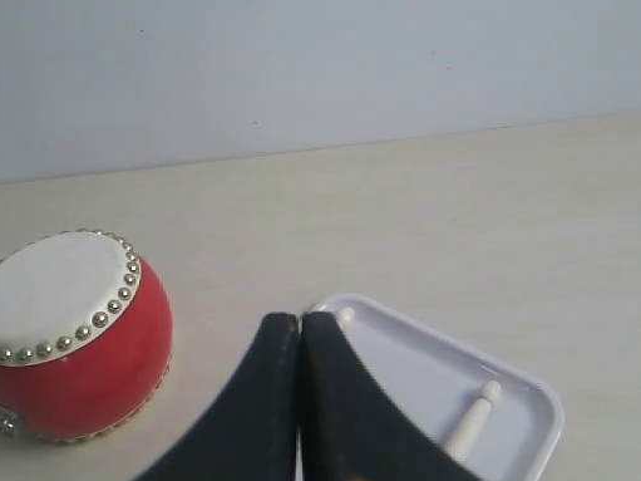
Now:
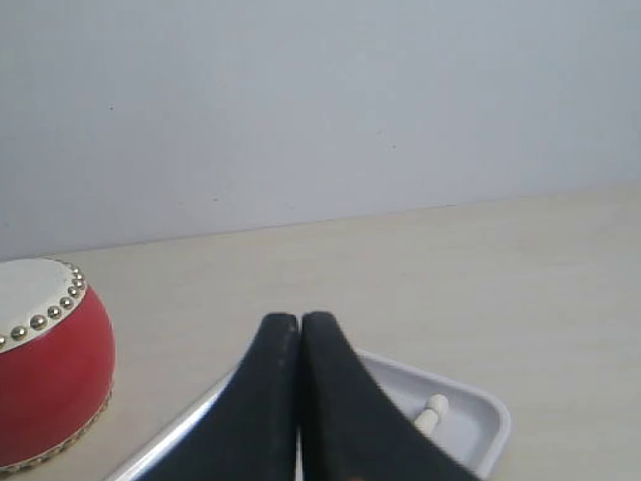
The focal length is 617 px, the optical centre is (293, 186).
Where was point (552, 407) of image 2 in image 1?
[606, 398]
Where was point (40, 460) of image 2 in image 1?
[113, 427]
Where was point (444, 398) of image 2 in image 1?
[498, 385]
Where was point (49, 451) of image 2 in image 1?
[120, 421]
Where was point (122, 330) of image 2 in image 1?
[174, 278]
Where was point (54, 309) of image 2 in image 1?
[113, 303]
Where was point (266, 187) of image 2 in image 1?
[310, 113]
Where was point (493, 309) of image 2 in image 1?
[549, 272]
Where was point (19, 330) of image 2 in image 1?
[83, 330]
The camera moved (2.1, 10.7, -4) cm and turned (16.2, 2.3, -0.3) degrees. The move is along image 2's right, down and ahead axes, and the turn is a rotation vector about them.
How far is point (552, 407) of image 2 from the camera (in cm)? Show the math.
In image 1: (606, 398)
Lens distortion: small
Corrected for the turn = (606, 398) rotated by (-16.2, -2.3, 0.3) degrees = (619, 615)
Shift in y = 615 - 407 = 208 px
Pixels from centre = 615 - 186 = 429 px
Depth = (focal length × move down - pixels from centre × move ahead) / shift = (617 × 10.7 - 429 × (-4)) / 208 = (6601.9 - (-1716)) / 208 = 8317.9 / 208 = 40.0 cm
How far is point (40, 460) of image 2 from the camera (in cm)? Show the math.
In image 1: (113, 427)
Lens distortion: small
Corrected for the turn = (113, 427) rotated by (-16.2, -2.3, 0.3) degrees = (49, 664)
Shift in y = 664 - 460 = 204 px
Pixels from centre = 664 - 186 = 478 px
Depth = (focal length × move down - pixels from centre × move ahead) / shift = (617 × 10.7 - 478 × (-4)) / 204 = (6601.9 - (-1912)) / 204 = 8513.9 / 204 = 41.7 cm
